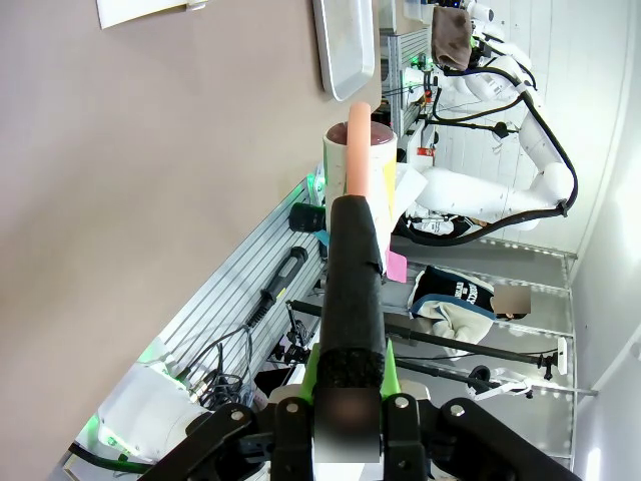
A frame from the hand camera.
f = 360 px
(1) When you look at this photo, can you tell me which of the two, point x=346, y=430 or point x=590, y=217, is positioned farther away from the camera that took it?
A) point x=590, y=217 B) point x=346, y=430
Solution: A
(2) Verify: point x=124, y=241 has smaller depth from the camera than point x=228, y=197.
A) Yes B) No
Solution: A
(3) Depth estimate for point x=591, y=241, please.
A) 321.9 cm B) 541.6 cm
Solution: A
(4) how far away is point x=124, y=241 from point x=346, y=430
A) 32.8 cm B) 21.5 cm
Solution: A
